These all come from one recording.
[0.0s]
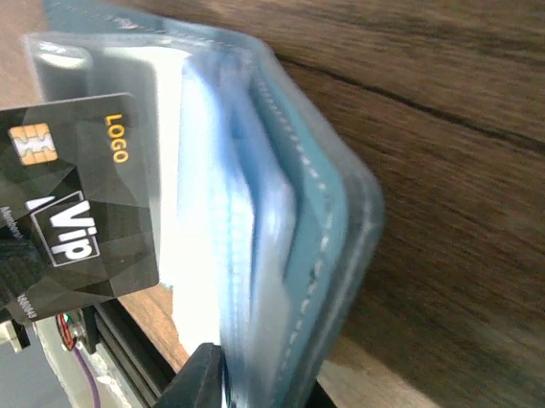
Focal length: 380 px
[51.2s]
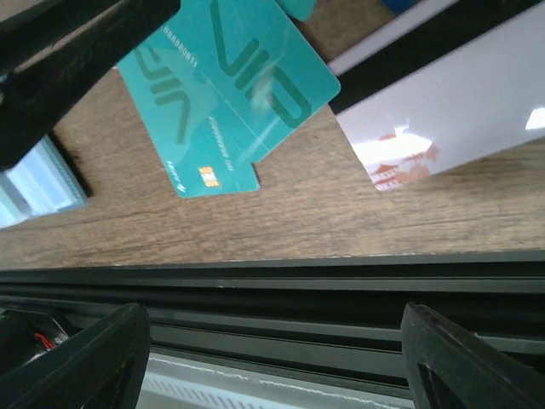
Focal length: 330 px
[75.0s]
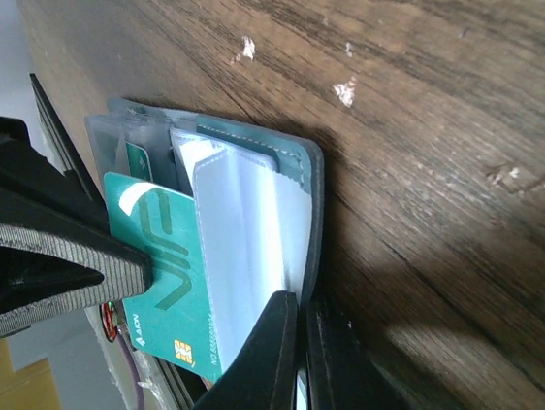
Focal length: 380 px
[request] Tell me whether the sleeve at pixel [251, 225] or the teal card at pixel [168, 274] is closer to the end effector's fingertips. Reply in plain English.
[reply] Closer one's the sleeve.
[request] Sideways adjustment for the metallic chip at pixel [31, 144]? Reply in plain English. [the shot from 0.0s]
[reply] 56 millimetres left or so.
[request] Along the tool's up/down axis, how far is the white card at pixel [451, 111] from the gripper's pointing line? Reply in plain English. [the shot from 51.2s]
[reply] It's 53 millimetres up.
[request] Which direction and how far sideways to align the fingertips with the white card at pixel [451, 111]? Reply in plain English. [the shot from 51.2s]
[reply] It's 58 millimetres right.
